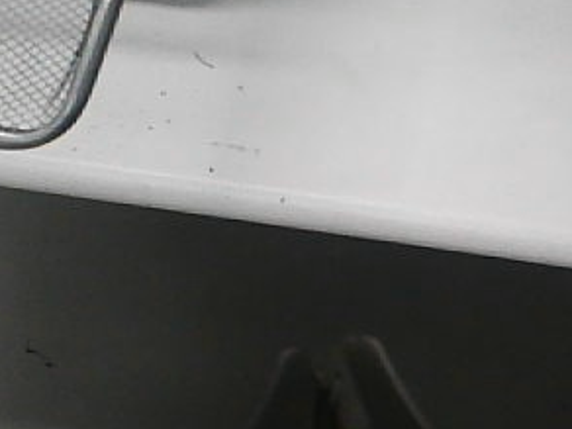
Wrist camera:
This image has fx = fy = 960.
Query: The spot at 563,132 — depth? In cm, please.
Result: Approximately 37.3 cm.
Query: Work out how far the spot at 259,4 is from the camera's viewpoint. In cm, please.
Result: Approximately 40.7 cm.
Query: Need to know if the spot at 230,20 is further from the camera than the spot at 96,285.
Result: No.
